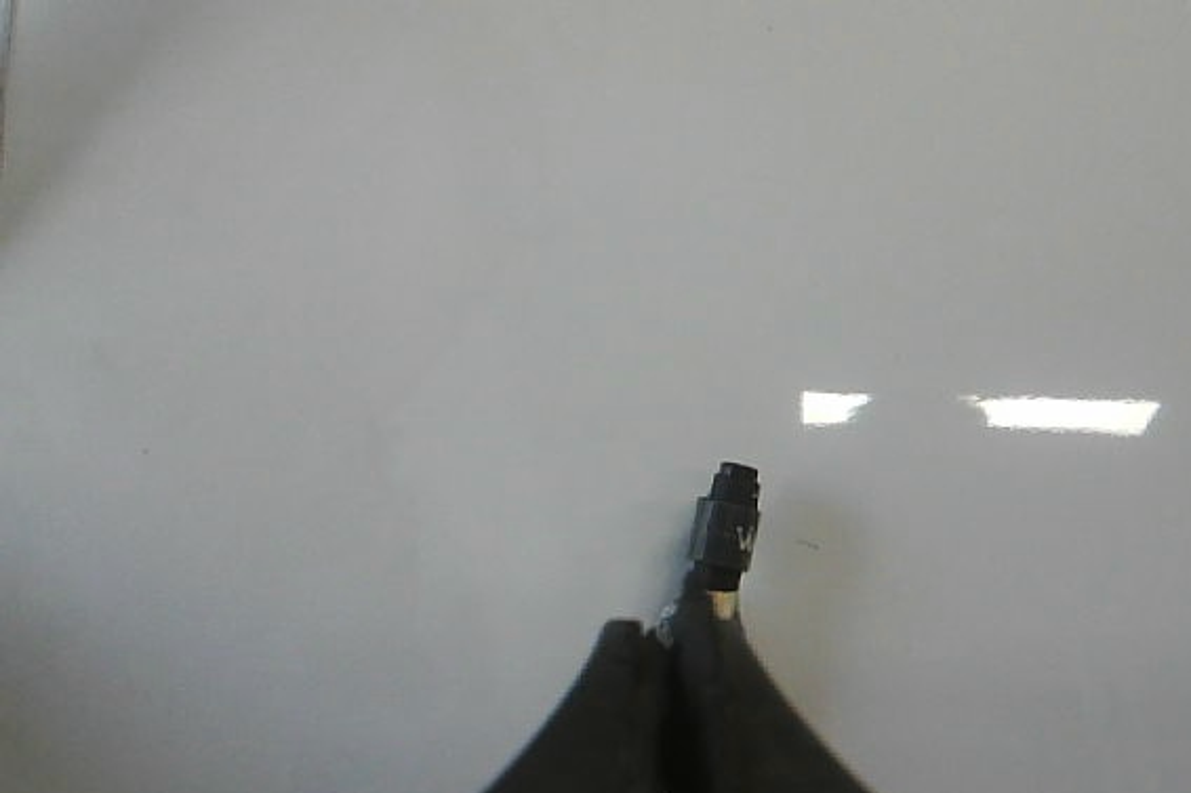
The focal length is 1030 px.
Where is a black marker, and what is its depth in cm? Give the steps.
Location: (727, 537)
Edge pixels: (693, 532), (753, 545)
Span in the image = √((753 − 693)² + (545 − 532)²) = 61 px
Real span ≈ 2.0 cm
Depth = focal length × real span ÷ span in the image = 1030 × 2.0 ÷ 61 = 33.8 cm
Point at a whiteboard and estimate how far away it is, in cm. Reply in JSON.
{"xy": [381, 316], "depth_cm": 36.9}
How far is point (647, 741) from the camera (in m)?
0.10
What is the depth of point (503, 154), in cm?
37.1
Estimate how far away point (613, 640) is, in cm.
12.0
